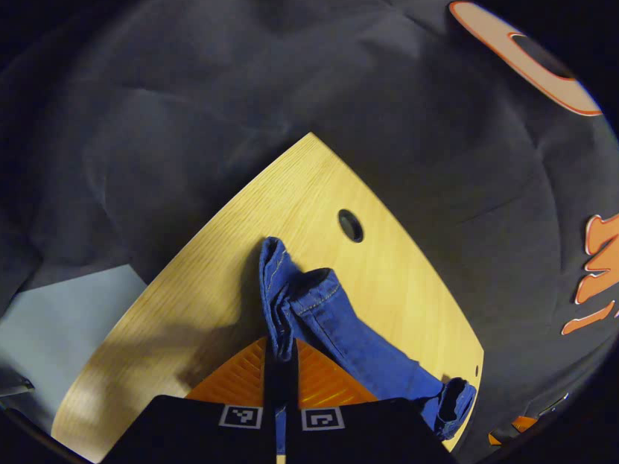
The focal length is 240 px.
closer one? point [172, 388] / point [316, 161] Point [172, 388].
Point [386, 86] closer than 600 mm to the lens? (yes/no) Yes.
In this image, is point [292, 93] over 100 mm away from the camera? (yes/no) Yes.
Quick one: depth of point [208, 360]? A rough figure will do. 130 mm.
